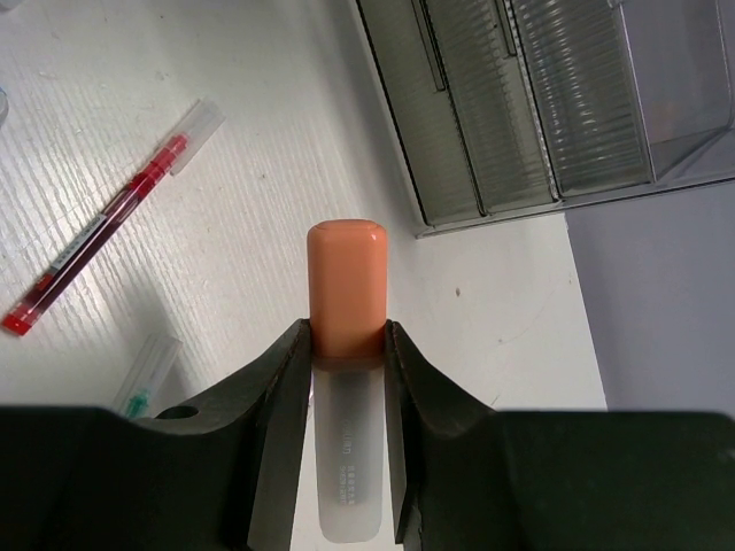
> What's the distance from my viewpoint to the red pen near (103, 224)? Tell me briefly.
0.196 m, roughly.
> What's the range from the camera to the spot at pixel (190, 234)? Tell me briefly.
0.228 m from the camera.
> Estimate the camera's range to the spot at pixel (186, 193). Tell me briefly.
Somewhere near 0.228 m.
> For the spot at pixel (173, 288) and the orange-capped marker near (346, 281), which is farther from the camera? Answer in a sentence.
That would be the spot at pixel (173, 288).
> Tell me the distance between the red pen near (103, 224) and the orange-capped marker near (346, 281). Tell me briefly.
Roughly 0.132 m.
> Depth reading at the spot at pixel (405, 113)? Tell me briefly.
Estimated at 0.309 m.
> Say the depth of the spot at pixel (600, 165). Tell me briefly.
Estimated at 0.237 m.
> Find which of the spot at pixel (494, 247) and the spot at pixel (456, 93) lies farther from the camera. Tell me briefly.
Farther: the spot at pixel (494, 247)
